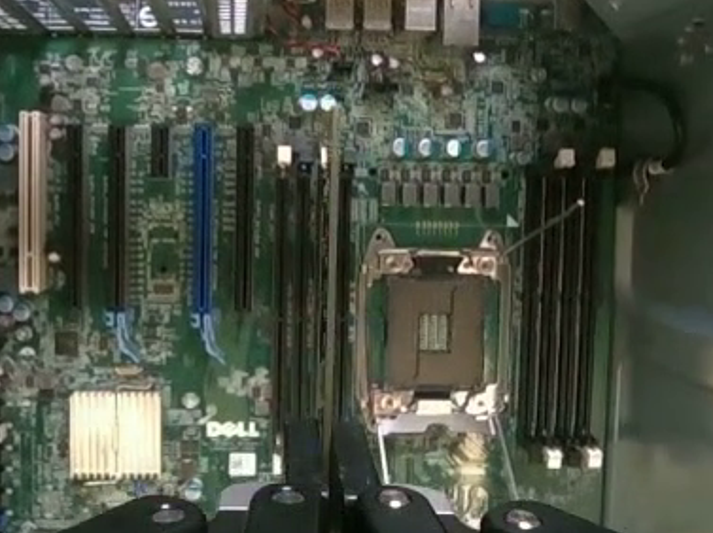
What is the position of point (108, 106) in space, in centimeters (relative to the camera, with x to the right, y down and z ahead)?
(-12.0, -7.8, 34.7)

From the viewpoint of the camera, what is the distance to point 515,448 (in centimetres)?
39.6

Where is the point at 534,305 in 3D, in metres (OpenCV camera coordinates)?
(0.088, 0.019, 0.390)

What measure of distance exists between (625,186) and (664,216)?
0.033 meters

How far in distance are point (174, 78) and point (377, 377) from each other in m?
0.179

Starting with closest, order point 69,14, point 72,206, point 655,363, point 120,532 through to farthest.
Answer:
point 120,532 < point 69,14 < point 72,206 < point 655,363

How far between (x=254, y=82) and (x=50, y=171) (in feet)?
0.355

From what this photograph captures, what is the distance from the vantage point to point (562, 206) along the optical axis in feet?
1.265

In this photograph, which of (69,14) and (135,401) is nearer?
(69,14)

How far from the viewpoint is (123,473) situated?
36.0 cm

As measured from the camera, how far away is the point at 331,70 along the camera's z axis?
362 mm

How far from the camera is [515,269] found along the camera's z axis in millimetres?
387

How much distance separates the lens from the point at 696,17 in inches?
12.06

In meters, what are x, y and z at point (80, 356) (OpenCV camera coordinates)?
(-0.136, 0.045, 0.356)

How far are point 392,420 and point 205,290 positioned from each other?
115 mm

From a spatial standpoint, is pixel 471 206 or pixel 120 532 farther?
pixel 471 206

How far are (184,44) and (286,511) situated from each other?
0.293 m

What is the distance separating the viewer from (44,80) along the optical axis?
0.340 metres

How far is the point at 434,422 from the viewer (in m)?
0.387

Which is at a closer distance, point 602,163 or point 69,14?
point 69,14

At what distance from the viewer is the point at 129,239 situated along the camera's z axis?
1.162 ft

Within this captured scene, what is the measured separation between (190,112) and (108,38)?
0.174 feet

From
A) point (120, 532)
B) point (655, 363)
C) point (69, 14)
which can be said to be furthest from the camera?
point (655, 363)
